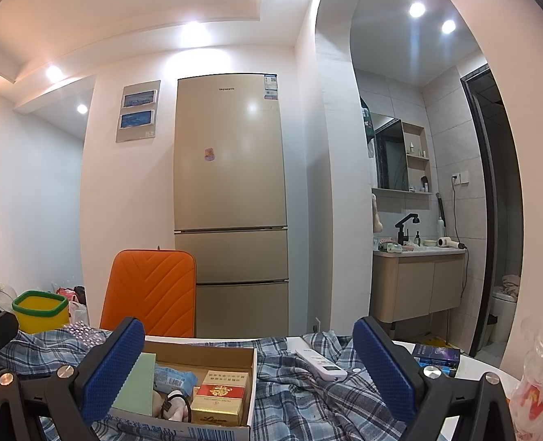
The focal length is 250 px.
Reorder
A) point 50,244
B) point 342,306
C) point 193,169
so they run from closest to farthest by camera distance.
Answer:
point 193,169, point 342,306, point 50,244

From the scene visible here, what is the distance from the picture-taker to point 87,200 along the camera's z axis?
149.2cm

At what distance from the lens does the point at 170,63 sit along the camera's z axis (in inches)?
62.99

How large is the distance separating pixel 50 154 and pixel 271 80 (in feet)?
9.643

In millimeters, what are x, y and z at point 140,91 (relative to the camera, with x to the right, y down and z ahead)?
(-976, -1036, 1563)

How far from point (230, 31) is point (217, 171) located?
1.289 m

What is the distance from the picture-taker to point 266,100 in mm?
1162

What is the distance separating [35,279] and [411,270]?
11.965 feet

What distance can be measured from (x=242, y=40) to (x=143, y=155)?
47.05 inches

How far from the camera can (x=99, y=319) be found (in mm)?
1476

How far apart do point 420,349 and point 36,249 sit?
342.3 cm

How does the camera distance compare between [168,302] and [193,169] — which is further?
[193,169]

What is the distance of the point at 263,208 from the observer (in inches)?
44.80

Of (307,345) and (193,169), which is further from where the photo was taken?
(193,169)

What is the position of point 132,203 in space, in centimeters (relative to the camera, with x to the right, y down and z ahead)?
(-95.3, -13.4, 154.1)

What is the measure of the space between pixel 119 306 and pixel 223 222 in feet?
1.914

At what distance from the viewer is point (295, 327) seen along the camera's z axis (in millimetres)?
1671

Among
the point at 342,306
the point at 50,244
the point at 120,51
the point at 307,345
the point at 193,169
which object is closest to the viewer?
the point at 307,345

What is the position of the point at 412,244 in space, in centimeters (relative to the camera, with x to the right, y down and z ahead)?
(106.5, 15.7, 166.5)

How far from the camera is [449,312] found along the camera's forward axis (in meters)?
1.561

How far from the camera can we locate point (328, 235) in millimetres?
1319

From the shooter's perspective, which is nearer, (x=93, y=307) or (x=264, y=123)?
(x=264, y=123)

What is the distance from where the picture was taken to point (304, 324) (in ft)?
5.511
